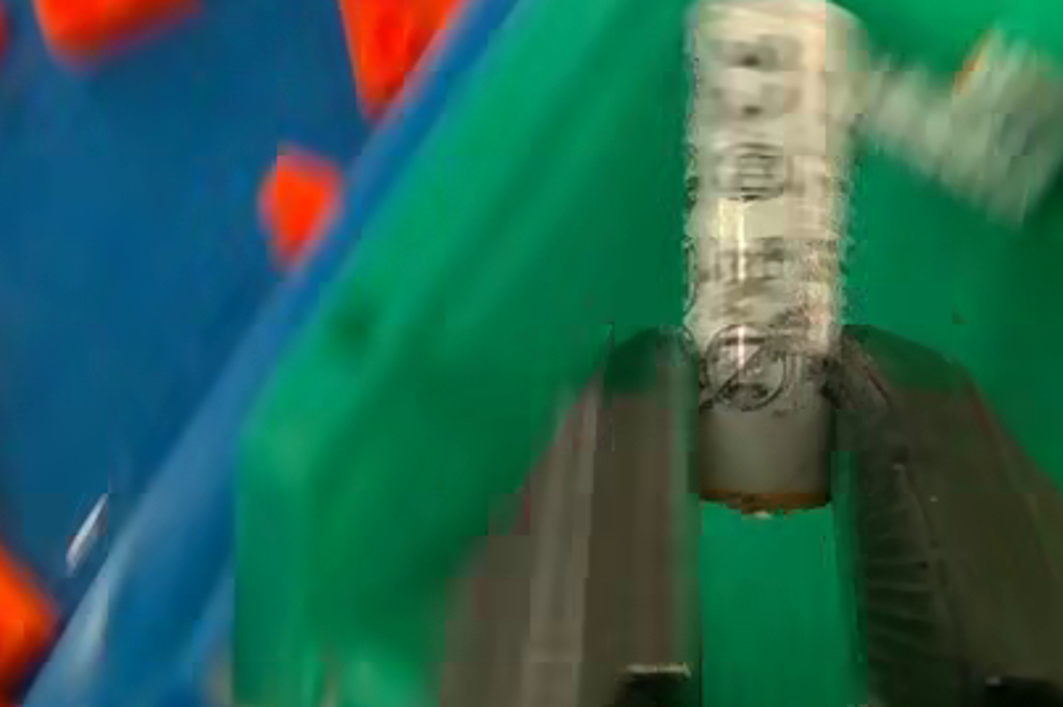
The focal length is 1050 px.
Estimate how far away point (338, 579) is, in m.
0.125
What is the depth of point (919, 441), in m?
0.074
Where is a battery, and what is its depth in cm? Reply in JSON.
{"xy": [776, 51], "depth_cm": 10.4}
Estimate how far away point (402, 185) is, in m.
0.126
